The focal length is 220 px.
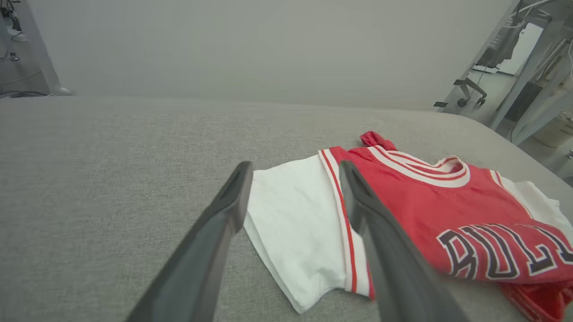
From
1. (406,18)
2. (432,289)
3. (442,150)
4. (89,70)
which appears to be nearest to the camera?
(432,289)

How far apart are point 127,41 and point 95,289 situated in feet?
1.691

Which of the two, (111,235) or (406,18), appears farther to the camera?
(406,18)

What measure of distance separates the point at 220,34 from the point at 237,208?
52.2 cm

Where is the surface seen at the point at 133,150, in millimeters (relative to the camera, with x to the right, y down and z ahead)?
(-165, -4, 232)

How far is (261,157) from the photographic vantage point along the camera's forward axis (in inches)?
10.27

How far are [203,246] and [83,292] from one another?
14.4cm

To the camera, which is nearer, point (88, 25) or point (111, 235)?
point (111, 235)

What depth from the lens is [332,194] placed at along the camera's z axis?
23.4 centimetres

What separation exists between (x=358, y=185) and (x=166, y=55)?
56.3 centimetres

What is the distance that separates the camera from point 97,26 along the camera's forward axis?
16.92 inches

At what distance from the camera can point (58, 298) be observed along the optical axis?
0.427 ft

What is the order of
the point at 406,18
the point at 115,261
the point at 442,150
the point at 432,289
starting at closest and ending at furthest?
the point at 432,289, the point at 115,261, the point at 442,150, the point at 406,18

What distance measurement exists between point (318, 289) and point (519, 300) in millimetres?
189

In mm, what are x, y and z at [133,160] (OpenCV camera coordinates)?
(-158, 6, 222)

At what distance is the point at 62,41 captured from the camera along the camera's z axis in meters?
0.432

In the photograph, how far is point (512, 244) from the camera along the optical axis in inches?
6.85

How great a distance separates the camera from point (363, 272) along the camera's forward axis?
0.171m

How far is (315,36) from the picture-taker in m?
0.543

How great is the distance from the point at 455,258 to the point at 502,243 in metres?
0.047

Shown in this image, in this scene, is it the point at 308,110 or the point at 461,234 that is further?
the point at 308,110

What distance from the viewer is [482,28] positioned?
631mm

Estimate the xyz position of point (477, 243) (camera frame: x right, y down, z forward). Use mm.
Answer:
(159, 74, 175)
